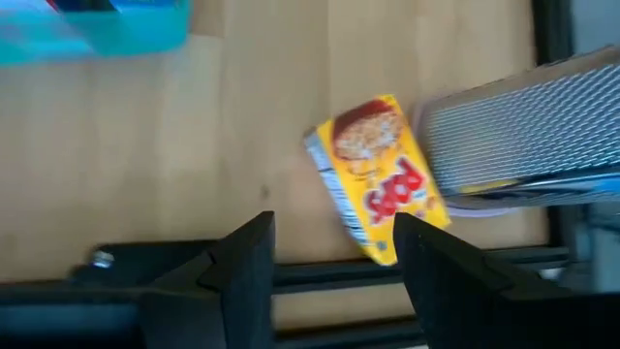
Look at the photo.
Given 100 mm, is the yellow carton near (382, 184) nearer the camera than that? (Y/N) N
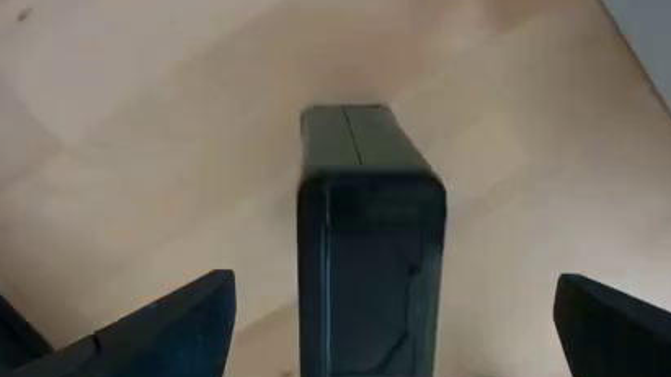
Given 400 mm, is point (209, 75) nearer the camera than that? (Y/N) Y
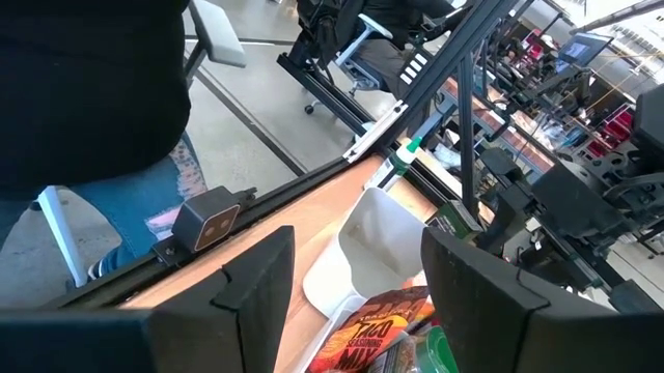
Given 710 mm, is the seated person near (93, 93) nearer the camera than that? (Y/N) Y
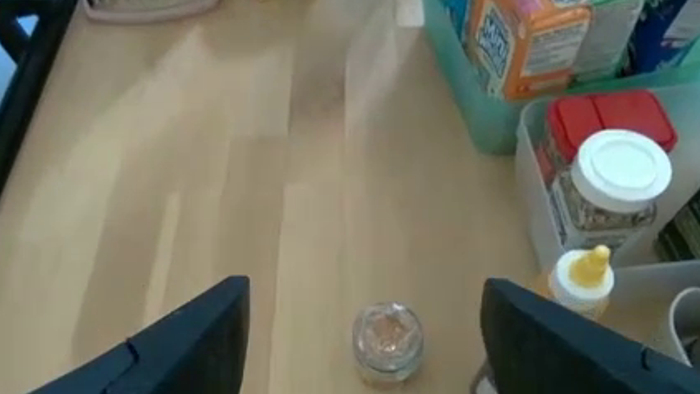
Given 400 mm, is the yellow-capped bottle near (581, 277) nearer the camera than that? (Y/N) Y
